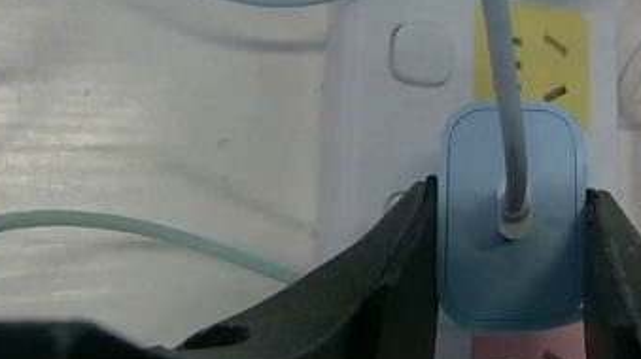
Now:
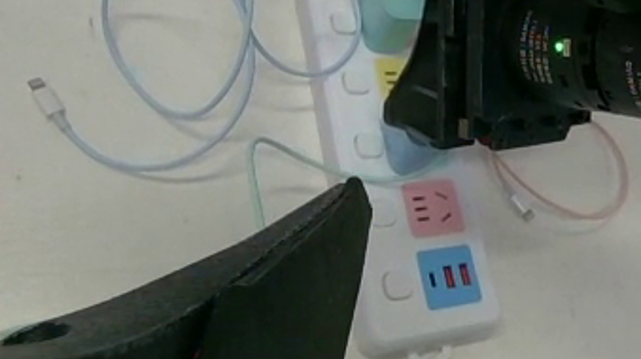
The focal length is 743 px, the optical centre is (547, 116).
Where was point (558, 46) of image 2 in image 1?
out of view
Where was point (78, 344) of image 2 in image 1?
on the gripper
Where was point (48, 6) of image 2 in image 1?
out of view
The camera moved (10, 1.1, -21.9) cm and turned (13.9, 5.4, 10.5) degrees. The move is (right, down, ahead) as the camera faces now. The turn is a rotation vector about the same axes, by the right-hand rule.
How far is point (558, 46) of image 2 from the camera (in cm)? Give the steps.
Same point in image 1: out of view, so can't triangulate
Depth ~ 30.2 cm
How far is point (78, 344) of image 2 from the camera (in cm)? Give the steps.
Same point in image 1: it moves with the camera, so can't triangulate
Depth ~ 7.0 cm
